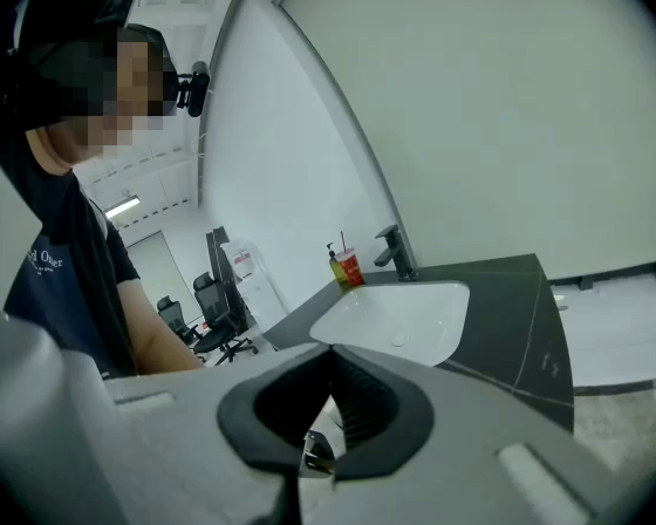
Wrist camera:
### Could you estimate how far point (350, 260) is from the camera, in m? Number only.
0.69

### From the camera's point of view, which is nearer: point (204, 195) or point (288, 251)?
point (288, 251)

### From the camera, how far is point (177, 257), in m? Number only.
3.17

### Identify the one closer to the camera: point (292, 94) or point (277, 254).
point (292, 94)

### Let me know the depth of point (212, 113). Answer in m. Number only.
1.27

